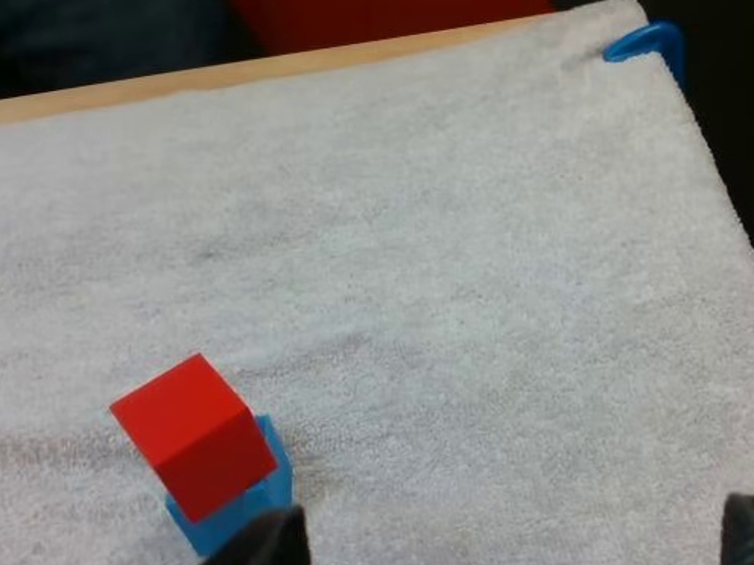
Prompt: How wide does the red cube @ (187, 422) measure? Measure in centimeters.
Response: Approximately 3.9 centimeters

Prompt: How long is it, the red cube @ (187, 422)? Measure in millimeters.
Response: Approximately 55 millimeters

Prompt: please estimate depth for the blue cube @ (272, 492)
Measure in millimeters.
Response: Approximately 374 millimeters

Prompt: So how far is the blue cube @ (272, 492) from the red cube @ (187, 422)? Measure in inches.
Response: Approximately 2.0 inches

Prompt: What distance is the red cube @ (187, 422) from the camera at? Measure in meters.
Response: Approximately 0.339 meters

